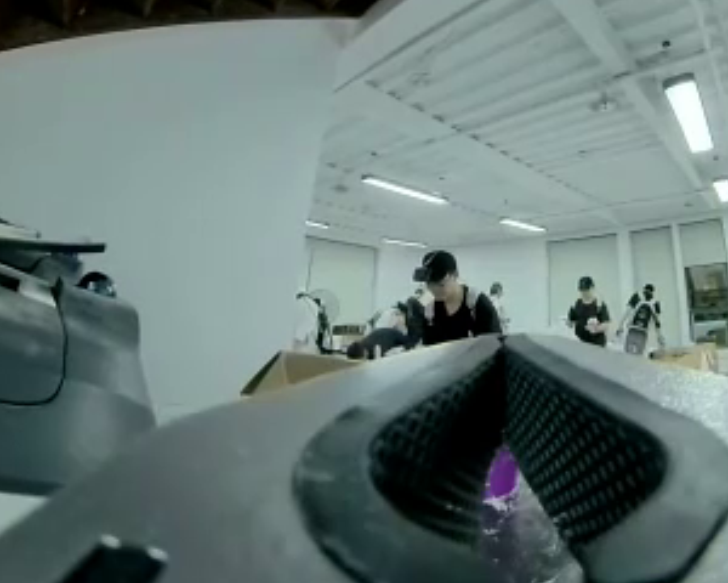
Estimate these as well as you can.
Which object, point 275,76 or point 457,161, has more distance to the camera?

point 457,161

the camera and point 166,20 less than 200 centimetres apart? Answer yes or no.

yes

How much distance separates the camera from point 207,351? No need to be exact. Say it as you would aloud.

one hundred sixty-one centimetres

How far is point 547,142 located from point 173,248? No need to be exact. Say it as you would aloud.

three hundred fourteen centimetres

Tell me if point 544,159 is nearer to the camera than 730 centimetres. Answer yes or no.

yes

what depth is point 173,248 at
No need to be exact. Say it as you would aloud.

one hundred forty-six centimetres

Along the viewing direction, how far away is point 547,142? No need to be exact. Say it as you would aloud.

two hundred ninety-eight centimetres

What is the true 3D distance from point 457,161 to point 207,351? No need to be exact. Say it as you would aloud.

three hundred eight centimetres

